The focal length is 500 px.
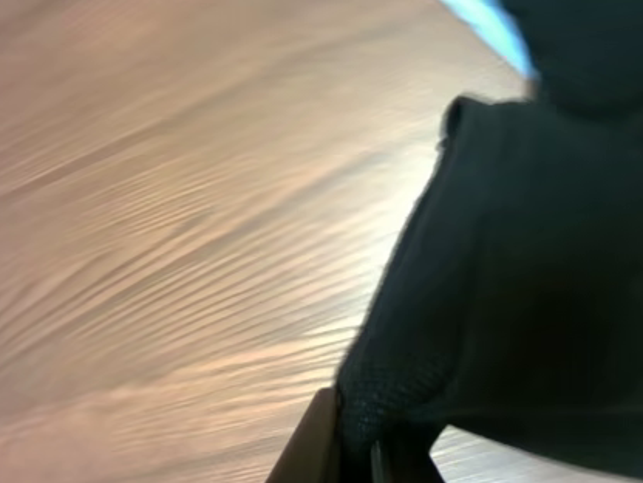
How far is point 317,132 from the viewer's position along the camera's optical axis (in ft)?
1.31

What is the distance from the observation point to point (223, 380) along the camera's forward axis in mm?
423

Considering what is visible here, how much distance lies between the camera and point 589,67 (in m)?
0.32

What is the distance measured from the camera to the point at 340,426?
0.08 meters

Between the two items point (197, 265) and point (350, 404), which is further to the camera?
point (197, 265)

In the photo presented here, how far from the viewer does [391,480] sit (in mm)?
60

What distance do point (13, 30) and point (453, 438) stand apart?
550 millimetres

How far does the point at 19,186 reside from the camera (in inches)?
19.62

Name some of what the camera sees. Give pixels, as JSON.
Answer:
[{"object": "black garment", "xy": [637, 268]}]

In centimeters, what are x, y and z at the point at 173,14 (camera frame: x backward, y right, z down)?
(-44.6, -12.9, -20.0)

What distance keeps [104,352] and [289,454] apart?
442 mm

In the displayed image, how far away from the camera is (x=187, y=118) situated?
0.44 metres

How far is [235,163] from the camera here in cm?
42.3

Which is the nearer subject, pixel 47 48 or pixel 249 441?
pixel 249 441

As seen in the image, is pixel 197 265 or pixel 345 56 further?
pixel 197 265

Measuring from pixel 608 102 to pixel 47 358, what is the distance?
515mm

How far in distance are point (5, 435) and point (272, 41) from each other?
0.44 m

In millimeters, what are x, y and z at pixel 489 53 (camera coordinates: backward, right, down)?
(-357, 123, -138)
